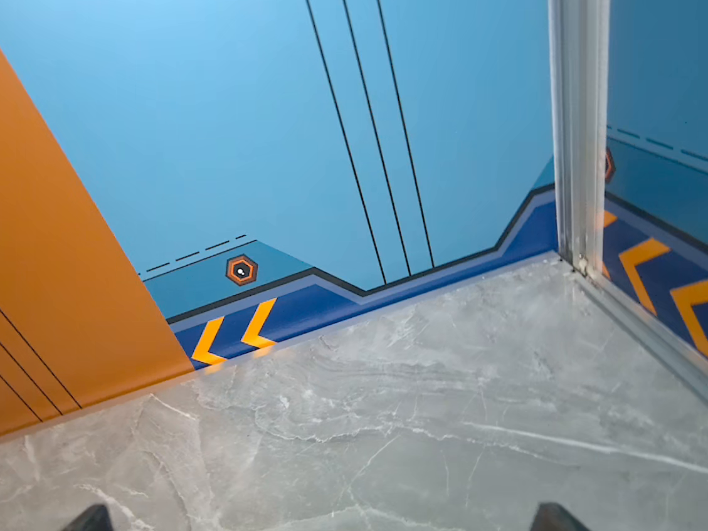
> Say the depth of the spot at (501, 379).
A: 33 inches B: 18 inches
B
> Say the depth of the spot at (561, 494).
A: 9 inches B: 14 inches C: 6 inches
B
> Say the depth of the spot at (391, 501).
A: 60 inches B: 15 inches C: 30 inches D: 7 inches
B
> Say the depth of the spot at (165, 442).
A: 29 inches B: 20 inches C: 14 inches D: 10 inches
B
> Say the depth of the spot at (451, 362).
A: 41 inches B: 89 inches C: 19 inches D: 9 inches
C
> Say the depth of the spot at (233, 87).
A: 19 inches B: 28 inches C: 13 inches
A
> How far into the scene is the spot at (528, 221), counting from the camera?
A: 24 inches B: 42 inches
A
